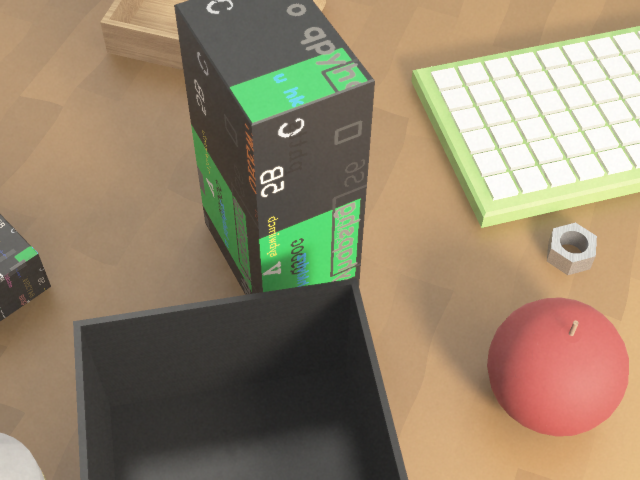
How wide is the nut, for grasping purposes (meters)? Answer in a sentence. The real-world width of the nut is close to 0.027 metres.
For my depth test, please say which of the box @ 278,138 and the nut is the farther object. Answer in a sentence. Checking the box @ 278,138 against the nut, the farther from the camera turns out to be the nut.
